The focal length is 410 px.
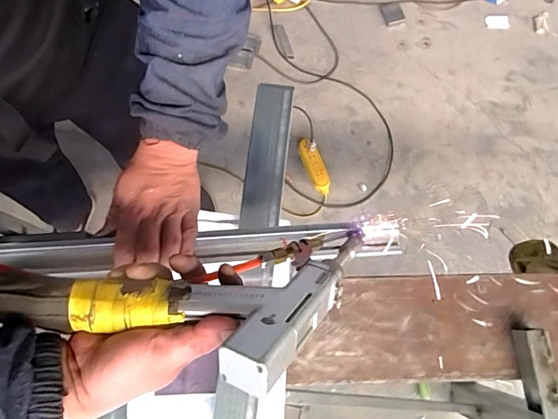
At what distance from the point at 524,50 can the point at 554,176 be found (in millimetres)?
473

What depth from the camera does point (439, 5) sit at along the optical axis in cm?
149.2

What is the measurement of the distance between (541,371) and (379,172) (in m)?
0.87

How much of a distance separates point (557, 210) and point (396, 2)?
35.11 inches

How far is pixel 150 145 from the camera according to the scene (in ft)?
1.51

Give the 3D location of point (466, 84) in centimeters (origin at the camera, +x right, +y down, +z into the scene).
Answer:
(63.7, -42.6, 139.1)

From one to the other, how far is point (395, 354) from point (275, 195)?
287mm

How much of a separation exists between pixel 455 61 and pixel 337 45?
415 millimetres

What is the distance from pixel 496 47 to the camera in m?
1.44

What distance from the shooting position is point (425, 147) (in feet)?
4.49

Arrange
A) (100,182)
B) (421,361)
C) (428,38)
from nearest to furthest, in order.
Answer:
(421,361) < (100,182) < (428,38)

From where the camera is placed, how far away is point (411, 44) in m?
1.44

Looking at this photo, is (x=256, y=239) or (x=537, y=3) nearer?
(x=256, y=239)

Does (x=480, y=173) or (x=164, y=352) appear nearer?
(x=164, y=352)

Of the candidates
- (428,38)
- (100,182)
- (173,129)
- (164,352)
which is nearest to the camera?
(164,352)

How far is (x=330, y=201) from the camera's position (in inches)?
50.88

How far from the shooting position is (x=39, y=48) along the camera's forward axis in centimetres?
37.7

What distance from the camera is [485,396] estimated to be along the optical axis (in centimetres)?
100.7

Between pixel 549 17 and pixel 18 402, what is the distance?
186.8 centimetres

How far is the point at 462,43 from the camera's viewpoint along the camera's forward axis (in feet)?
4.76

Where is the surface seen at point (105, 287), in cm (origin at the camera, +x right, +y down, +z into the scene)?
(-13.7, 6.2, 32.3)

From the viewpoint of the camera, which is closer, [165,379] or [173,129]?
[165,379]

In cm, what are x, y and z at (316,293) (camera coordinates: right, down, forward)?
(3.2, 7.0, 34.1)
